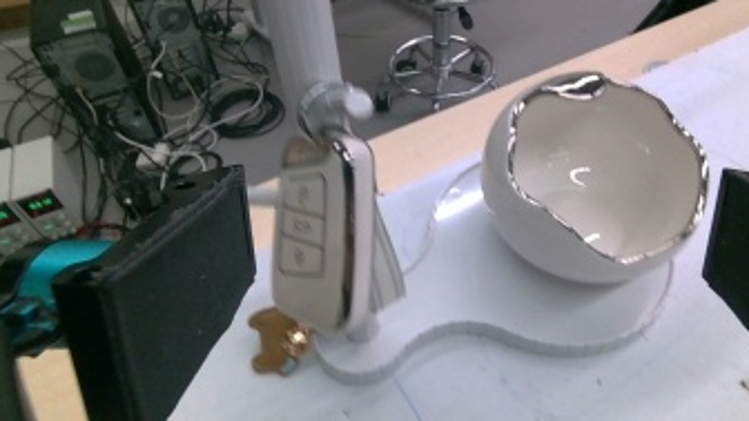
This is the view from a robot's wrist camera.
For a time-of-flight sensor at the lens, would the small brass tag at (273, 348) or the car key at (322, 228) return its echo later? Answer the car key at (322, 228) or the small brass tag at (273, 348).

The small brass tag

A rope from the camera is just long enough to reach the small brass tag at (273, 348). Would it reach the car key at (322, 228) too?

Yes

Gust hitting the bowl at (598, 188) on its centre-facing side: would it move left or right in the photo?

Right

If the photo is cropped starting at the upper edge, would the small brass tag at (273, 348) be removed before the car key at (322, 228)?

No

